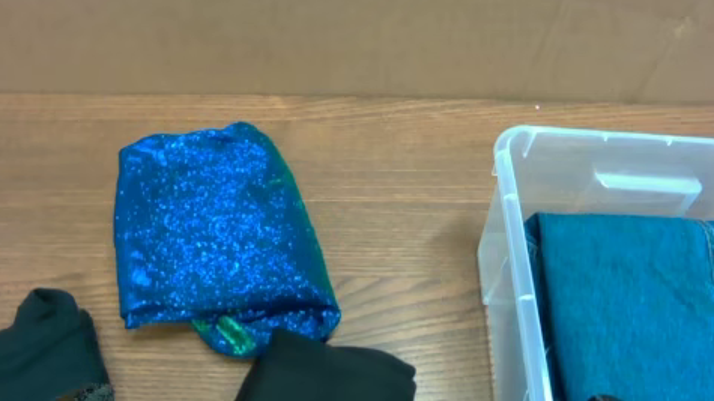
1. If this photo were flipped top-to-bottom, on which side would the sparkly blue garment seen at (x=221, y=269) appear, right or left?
left
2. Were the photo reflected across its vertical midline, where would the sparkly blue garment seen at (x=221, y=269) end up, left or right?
right
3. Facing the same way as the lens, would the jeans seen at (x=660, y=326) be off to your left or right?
right
